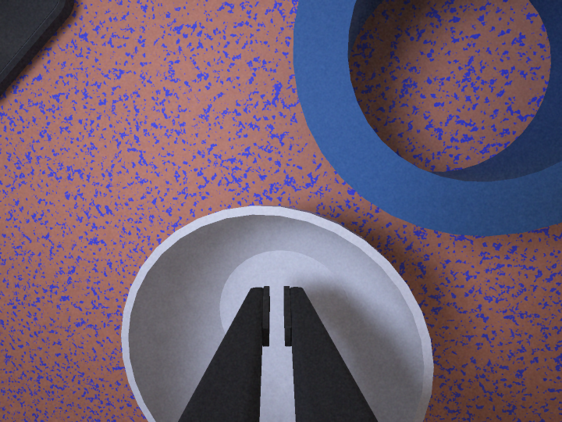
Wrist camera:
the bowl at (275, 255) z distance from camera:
16.2 centimetres
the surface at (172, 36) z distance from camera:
15.8 centimetres
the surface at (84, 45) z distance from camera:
16.6 centimetres
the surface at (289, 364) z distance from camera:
17.0 centimetres
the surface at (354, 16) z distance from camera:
11.1 centimetres
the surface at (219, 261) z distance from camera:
16.1 centimetres
